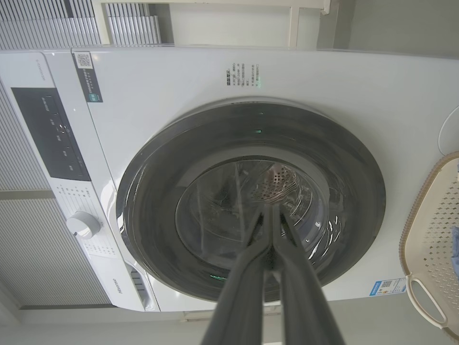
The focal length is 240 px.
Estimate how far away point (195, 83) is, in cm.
33.4
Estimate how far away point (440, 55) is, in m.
0.54
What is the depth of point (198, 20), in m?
1.06
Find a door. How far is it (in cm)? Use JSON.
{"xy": [161, 158], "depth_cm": 33.1}
